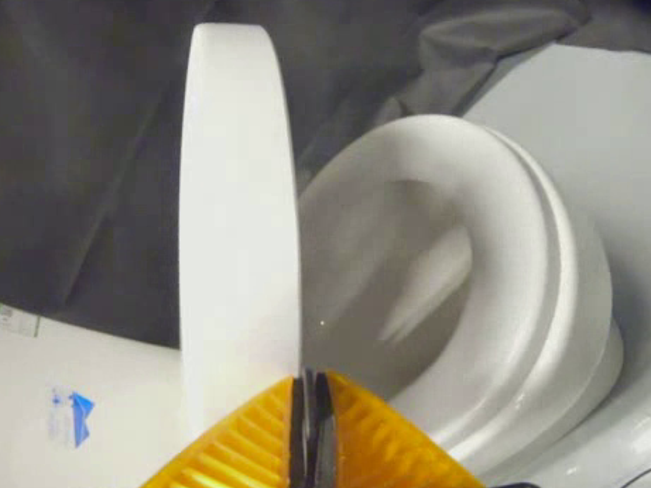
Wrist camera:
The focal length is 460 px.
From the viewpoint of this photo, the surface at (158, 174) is 92.9cm away.
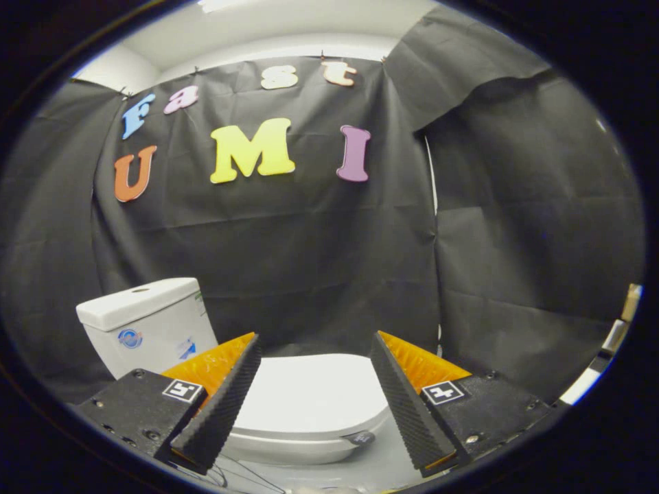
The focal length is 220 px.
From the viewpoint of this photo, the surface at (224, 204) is 91.8cm away.
